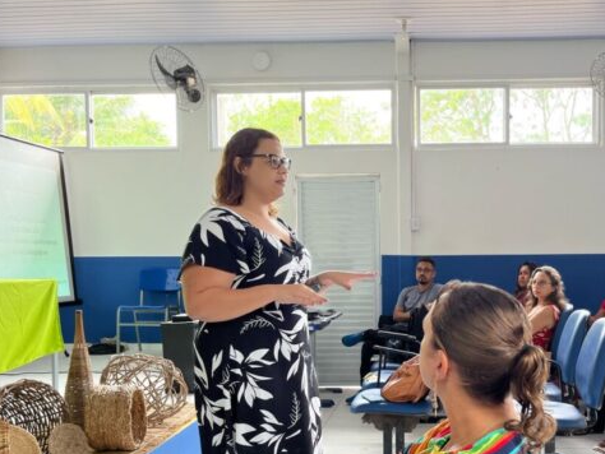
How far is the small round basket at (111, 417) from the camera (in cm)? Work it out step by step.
Opposite edges: (115, 385), (115, 450)
Real size ≈ 26.3 cm
Apparent size = 450 − 385 = 65 px
Focal length ≈ 690 px
Depth = focal length × real size ÷ apparent size = 690 × 26.3 ÷ 65 = 279.2 cm
